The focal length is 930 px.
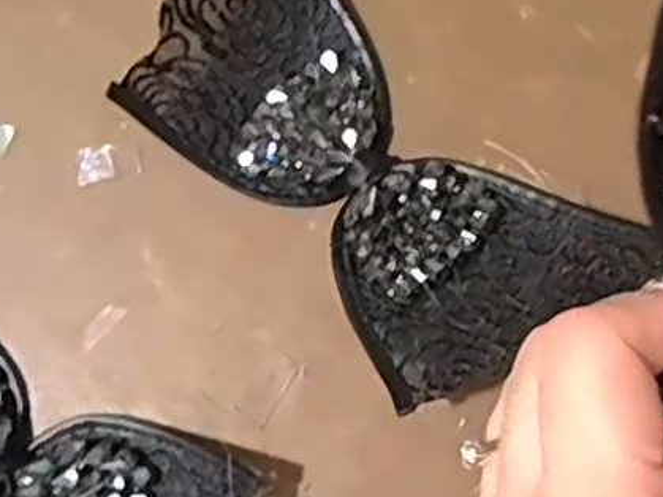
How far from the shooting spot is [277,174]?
325 millimetres

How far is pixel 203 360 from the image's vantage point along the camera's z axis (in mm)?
323

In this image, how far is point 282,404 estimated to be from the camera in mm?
316

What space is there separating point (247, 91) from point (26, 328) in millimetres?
113

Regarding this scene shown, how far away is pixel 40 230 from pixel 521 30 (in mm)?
189

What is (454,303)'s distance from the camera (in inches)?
11.89

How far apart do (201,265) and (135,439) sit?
0.205ft

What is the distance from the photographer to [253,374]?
32.0cm

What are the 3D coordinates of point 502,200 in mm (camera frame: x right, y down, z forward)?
(59, -17, 314)

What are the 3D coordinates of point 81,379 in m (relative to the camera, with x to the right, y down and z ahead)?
(-0.085, 0.044, 0.324)

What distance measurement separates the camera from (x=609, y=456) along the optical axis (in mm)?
167

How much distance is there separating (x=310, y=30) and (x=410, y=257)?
0.305 ft

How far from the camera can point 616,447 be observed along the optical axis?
0.167 meters

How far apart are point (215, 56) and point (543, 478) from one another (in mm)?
208

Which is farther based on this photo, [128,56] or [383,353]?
[128,56]

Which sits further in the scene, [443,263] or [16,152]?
[16,152]

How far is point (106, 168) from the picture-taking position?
333 mm

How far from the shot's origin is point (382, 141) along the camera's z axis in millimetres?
324

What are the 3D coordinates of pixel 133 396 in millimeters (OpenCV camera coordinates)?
(-66, 50, 320)

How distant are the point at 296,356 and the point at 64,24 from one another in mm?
154
